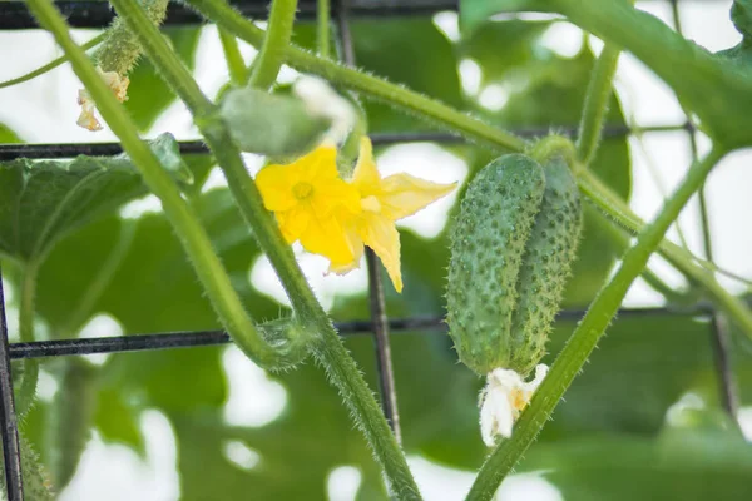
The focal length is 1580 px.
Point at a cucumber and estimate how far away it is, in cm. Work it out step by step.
Position in the image: (511, 262)
Edges: (484, 375), (532, 159)
Apparent span = √((532 - 484)² + (375 - 159)²) = 221 px
Actual span ≈ 7.5 cm
Depth = focal length · actual span / apparent span = 1580 · 7.5 / 221 = 53.6 cm
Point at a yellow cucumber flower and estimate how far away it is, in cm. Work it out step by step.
Position in the image: (384, 212)
Edges: (356, 267), (395, 174)
Apparent span = √((395 - 356)² + (267 - 174)²) = 101 px
Actual span ≈ 3.6 cm
Depth = focal length · actual span / apparent span = 1580 · 3.6 / 101 = 56.3 cm
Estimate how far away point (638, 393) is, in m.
0.783
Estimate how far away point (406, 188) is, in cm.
55.8
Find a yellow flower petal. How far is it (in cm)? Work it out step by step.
Position in the image: (384, 244)
Edges: (370, 213), (401, 291)
Apparent span = √((401 - 370)² + (291 - 213)²) = 84 px
Actual span ≈ 3.0 cm
Depth = focal length · actual span / apparent span = 1580 · 3.0 / 84 = 56.4 cm
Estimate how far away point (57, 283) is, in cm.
74.0
